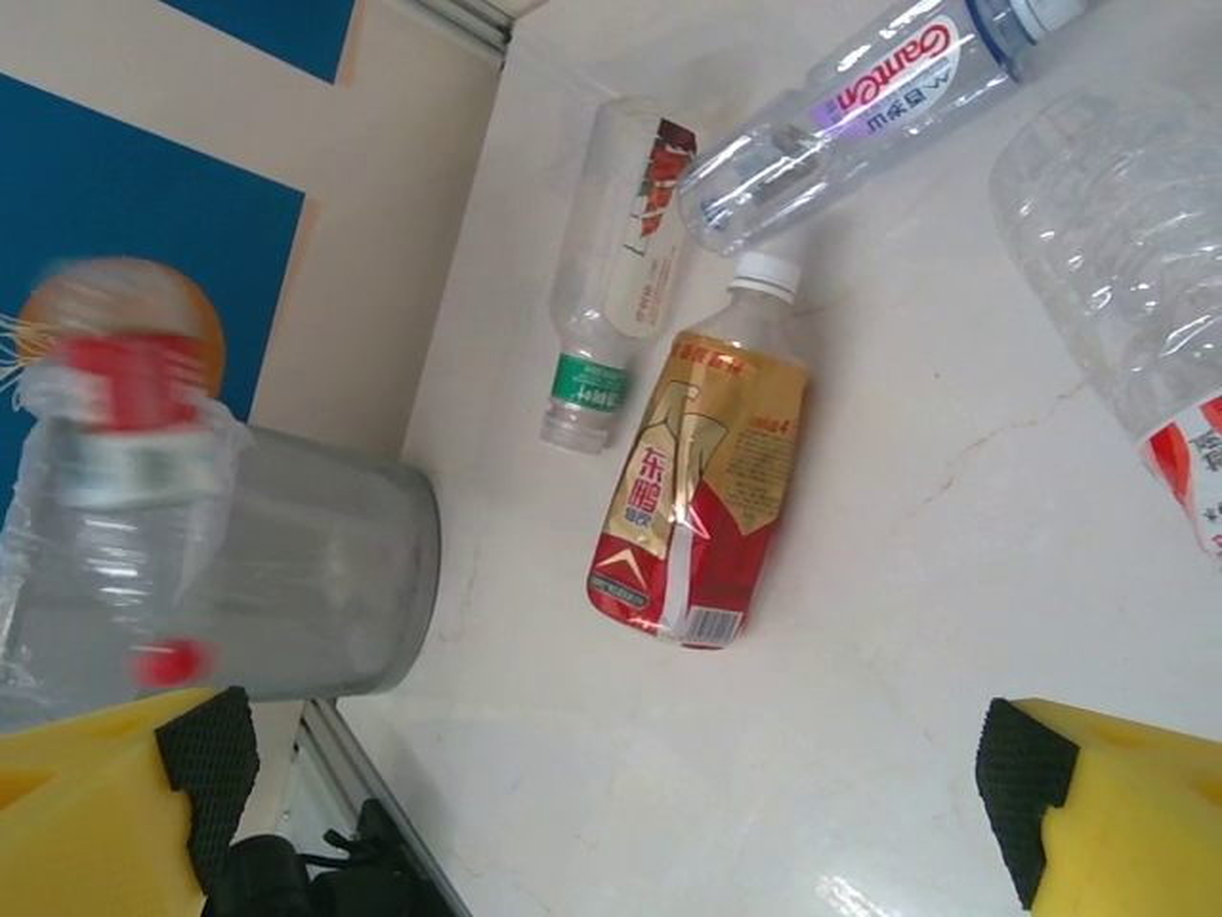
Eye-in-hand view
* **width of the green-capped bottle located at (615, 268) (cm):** 7.1
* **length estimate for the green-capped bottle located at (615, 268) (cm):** 19.6
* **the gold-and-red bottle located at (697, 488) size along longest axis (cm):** 17.8
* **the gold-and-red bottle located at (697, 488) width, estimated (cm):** 7.4
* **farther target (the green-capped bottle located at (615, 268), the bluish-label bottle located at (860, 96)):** green-capped bottle
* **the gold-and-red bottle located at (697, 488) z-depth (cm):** 33.0
